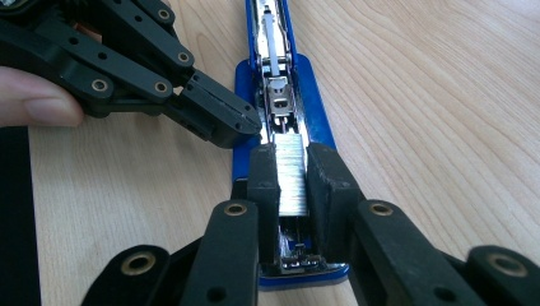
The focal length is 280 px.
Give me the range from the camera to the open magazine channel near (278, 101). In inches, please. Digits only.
5.3
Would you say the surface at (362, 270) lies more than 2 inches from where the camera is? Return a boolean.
true
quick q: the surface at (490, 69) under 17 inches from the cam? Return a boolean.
true
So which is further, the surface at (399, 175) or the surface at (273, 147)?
surface at (399, 175)
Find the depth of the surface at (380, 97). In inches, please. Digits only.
6.8
